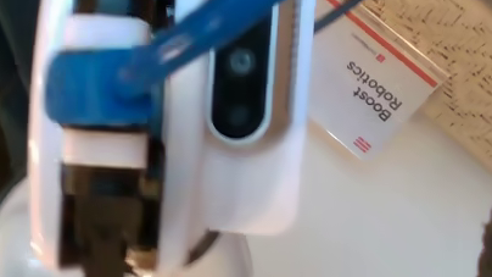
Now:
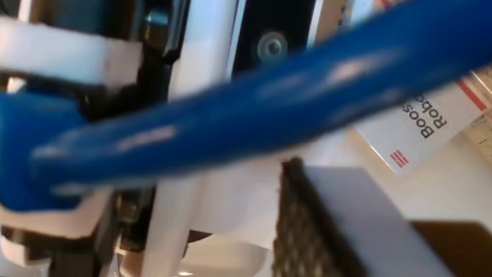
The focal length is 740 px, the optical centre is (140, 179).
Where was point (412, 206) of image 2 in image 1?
[381, 188]
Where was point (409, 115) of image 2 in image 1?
[366, 101]
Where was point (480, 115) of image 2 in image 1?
[432, 91]
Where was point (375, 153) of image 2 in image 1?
[338, 142]
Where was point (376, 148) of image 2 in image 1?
[338, 137]
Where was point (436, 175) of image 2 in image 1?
[400, 154]
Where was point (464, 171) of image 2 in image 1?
[425, 146]
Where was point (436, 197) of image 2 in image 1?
[403, 175]
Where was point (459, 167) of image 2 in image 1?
[420, 144]
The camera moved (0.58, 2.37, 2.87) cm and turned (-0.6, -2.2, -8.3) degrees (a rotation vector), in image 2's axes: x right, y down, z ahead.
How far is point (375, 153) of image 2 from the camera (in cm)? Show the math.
Same point in image 1: (338, 142)
Lens distortion: small
With the camera's turn undone = (338, 142) rotated by (0.6, 2.2, 8.3) degrees = (373, 165)
Disparity in y = 165 - 153 = 12 px
Pixels from centre = 165 - 179 = -14 px
Depth = (focal length * move down - pixels from centre * move ahead) / disparity = (740 * 2.37 - (-14) * 2.87) / 12 = (1753.8 - (-40.18)) / 12 = 1793.98 / 12 = 149.5 cm
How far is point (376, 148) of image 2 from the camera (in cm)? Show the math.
Same point in image 1: (338, 137)
Lens distortion: small
With the camera's turn undone = (338, 137) rotated by (0.6, 2.2, 8.3) degrees = (373, 160)
Disparity in y = 160 - 148 = 12 px
Pixels from centre = 160 - 179 = -19 px
Depth = (focal length * move down - pixels from centre * move ahead) / disparity = (740 * 2.37 - (-19) * 2.87) / 12 = (1753.8 - (-54.53)) / 12 = 1808.33 / 12 = 150.7 cm
